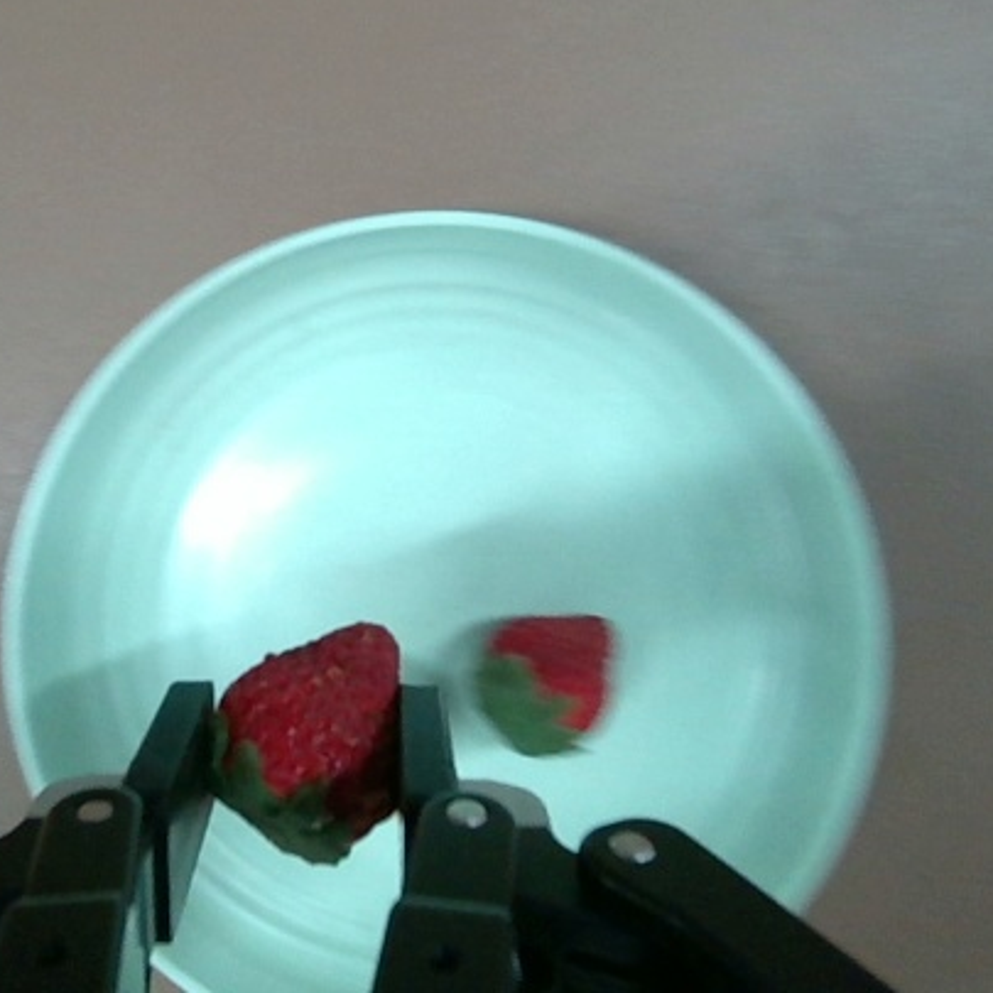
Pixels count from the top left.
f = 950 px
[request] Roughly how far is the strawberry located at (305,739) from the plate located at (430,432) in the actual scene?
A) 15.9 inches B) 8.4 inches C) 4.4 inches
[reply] C)
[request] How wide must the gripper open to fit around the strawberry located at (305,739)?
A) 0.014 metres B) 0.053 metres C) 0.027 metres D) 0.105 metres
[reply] C)
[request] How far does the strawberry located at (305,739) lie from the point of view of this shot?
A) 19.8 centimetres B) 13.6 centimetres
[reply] B)
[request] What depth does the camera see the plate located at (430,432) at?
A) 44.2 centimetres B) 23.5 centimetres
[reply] B)
